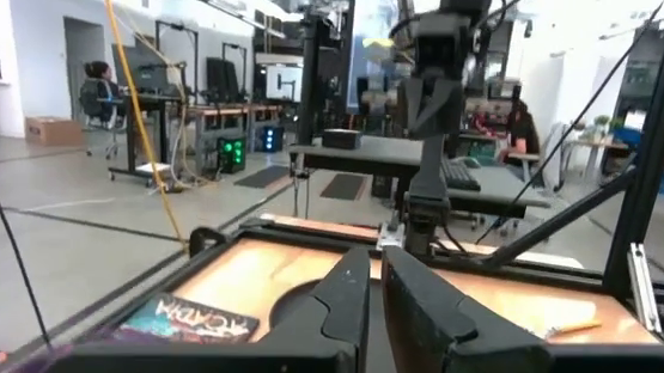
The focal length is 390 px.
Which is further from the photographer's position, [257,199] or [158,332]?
[257,199]

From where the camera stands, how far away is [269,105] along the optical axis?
588.0 centimetres

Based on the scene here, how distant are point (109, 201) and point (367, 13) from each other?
344.4 centimetres

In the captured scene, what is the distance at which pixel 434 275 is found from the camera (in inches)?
3.27

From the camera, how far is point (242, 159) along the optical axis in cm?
523.0

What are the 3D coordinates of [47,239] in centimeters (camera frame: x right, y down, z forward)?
(-205.3, 38.5, 277.9)

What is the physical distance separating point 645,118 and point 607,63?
15.661ft

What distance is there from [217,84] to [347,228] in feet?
15.997

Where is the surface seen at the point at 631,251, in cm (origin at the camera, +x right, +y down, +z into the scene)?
(52.2, 11.4, 65.9)

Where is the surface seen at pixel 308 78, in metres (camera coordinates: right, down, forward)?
(-0.075, -0.337, 1.223)

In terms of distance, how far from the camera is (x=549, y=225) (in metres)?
0.706

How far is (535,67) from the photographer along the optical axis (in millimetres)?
4692

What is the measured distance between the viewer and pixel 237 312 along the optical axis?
1.810 feet

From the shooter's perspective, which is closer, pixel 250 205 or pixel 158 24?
pixel 250 205

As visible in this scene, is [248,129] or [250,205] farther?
[248,129]

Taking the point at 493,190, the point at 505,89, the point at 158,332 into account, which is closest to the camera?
the point at 505,89

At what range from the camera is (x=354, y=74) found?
3.771 ft

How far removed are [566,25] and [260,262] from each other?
5.176 meters

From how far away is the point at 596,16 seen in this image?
4.403 m

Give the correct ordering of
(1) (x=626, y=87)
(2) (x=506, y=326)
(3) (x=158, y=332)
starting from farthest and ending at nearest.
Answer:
(1) (x=626, y=87) > (3) (x=158, y=332) > (2) (x=506, y=326)

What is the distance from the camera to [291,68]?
5.676 metres

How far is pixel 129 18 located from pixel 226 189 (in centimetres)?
264.4

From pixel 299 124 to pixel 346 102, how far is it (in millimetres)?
183
